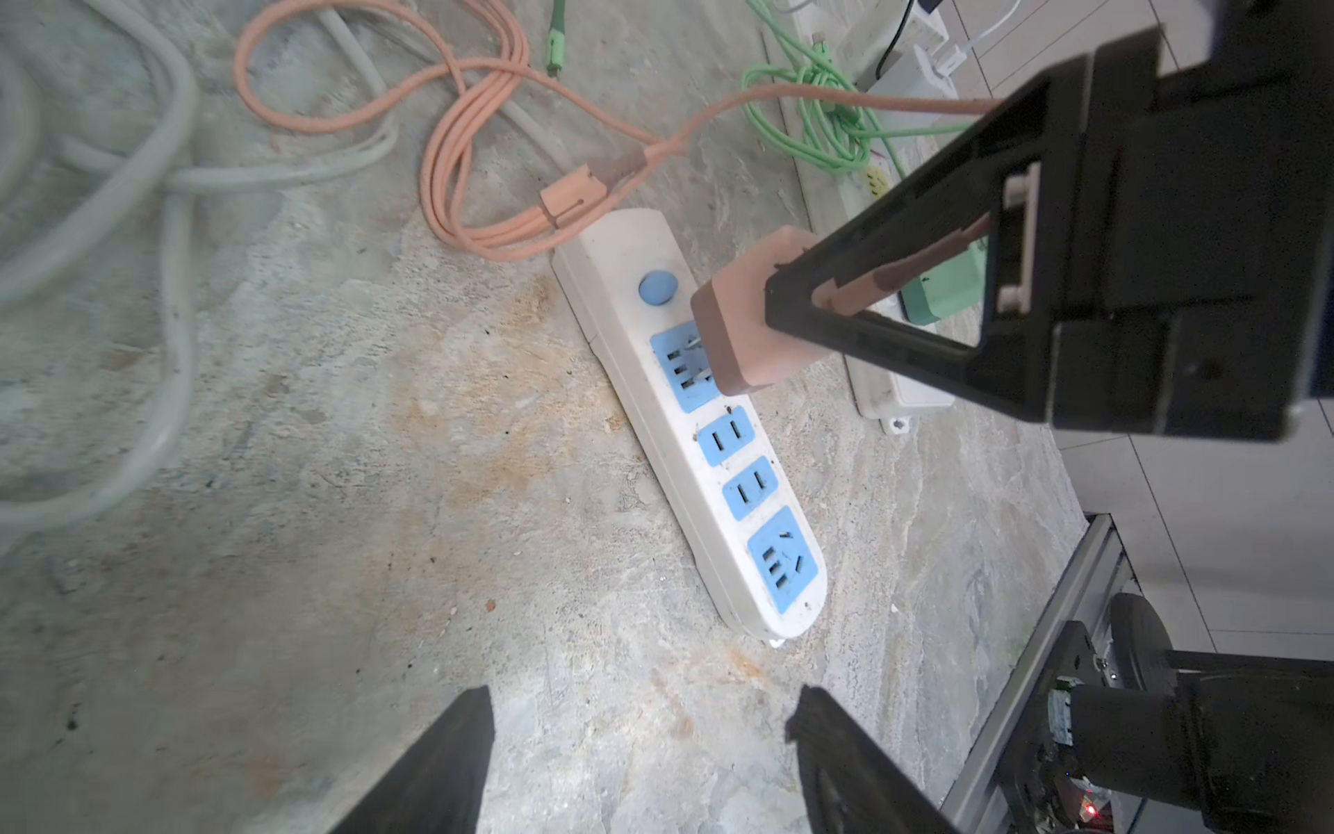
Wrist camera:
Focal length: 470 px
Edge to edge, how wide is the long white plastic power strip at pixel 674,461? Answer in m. 0.055 m
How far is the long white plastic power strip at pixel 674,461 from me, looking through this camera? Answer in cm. 19.8 cm
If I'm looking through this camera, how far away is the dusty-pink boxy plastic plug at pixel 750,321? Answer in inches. 6.9 in
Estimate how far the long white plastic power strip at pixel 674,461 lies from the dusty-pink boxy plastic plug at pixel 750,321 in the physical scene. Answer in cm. 6.2 cm
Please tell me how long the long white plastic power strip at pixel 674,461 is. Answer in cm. 18.6 cm
